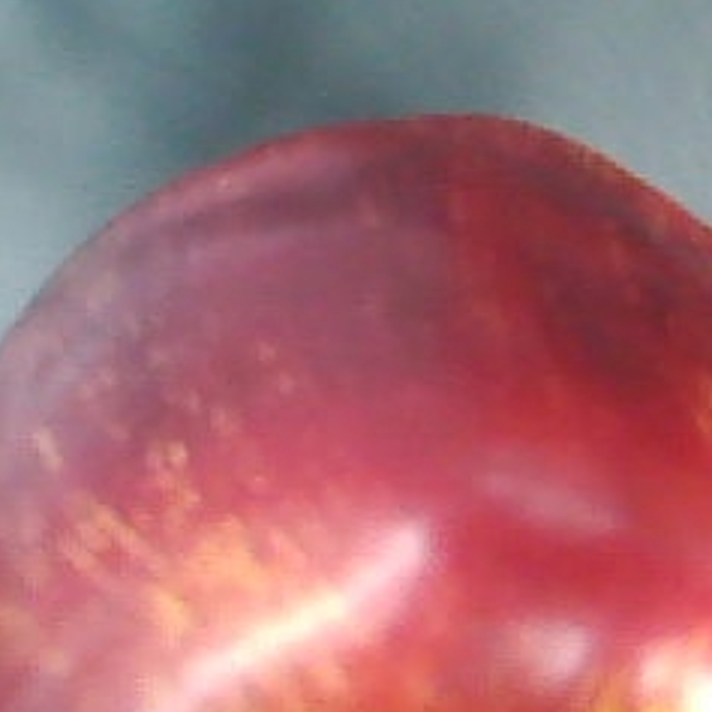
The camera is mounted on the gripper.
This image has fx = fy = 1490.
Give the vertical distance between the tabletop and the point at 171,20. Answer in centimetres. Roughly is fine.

It's 0 cm up.

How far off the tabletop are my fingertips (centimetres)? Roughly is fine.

The drop is 9 cm.

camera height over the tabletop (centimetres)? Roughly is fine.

It's 21 cm up.

